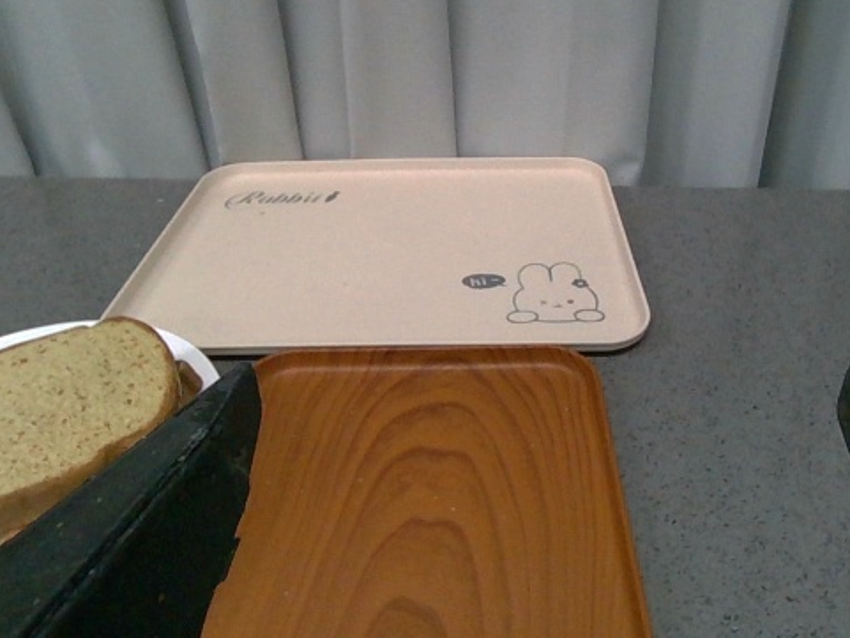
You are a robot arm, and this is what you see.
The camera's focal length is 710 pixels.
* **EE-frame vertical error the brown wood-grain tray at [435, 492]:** 23.6 centimetres down
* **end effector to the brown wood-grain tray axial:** 17.0 centimetres
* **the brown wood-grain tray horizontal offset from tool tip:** 3.1 centimetres to the left
